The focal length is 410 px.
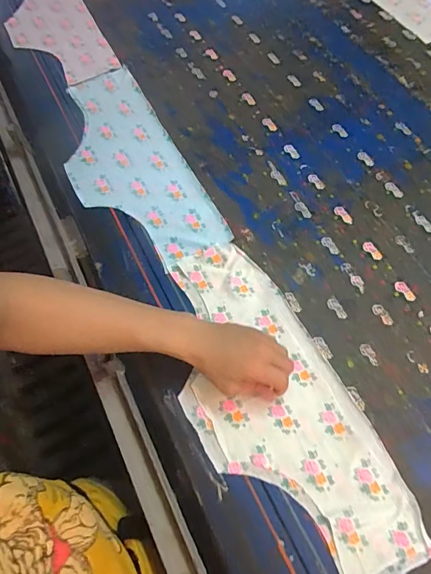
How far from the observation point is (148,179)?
713mm

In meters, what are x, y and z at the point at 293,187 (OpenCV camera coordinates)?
(0.131, -0.169, 0.686)

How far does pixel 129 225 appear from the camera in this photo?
673mm

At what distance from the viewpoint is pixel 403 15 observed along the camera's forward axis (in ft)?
2.966

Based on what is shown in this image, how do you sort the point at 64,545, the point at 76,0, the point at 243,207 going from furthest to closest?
the point at 76,0, the point at 243,207, the point at 64,545

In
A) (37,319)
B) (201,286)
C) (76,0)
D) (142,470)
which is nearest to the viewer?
(37,319)

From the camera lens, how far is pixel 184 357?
47.4 cm

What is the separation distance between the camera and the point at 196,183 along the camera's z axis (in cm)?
69.9

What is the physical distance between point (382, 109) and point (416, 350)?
47.4cm

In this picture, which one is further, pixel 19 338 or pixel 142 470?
pixel 142 470

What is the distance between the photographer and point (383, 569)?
44.9cm

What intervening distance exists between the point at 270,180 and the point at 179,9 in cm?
54.2

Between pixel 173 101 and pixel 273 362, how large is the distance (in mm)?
577

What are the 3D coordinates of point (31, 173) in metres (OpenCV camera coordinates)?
(-0.327, -0.205, 0.740)

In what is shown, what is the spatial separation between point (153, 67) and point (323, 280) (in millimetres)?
592

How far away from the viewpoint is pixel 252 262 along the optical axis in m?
0.623

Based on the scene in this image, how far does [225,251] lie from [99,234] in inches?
8.54

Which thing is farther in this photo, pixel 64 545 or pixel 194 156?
pixel 194 156

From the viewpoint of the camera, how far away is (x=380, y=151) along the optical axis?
28.14 inches

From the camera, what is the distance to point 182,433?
1.742 ft

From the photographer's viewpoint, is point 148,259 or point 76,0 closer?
point 148,259

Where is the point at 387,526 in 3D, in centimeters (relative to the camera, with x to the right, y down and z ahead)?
(19.3, 26.8, 46.3)

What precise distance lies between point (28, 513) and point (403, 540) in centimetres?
39.4
